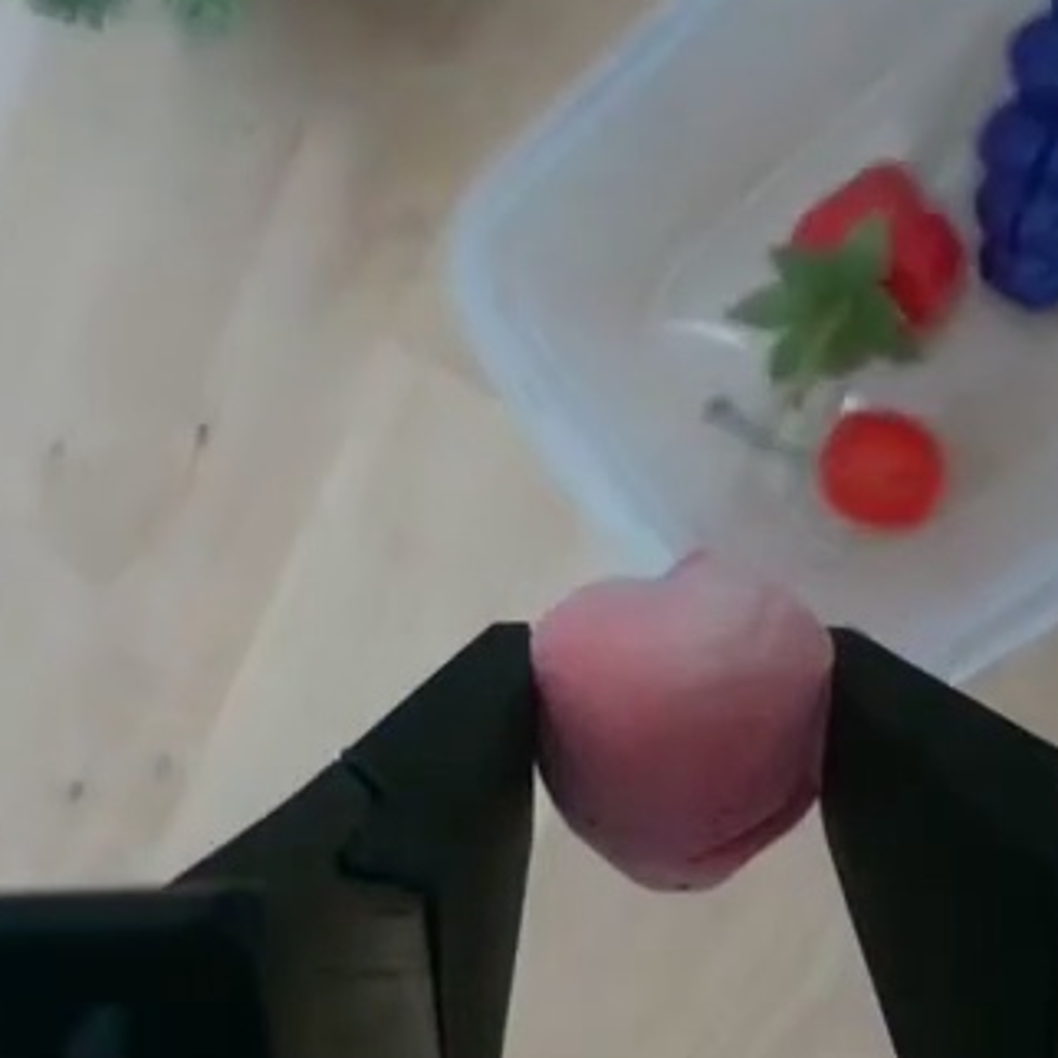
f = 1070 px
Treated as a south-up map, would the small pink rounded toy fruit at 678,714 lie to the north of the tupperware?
yes
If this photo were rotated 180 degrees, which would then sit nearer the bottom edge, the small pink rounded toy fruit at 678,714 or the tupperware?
the tupperware
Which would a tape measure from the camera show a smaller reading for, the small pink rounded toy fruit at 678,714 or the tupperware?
the small pink rounded toy fruit
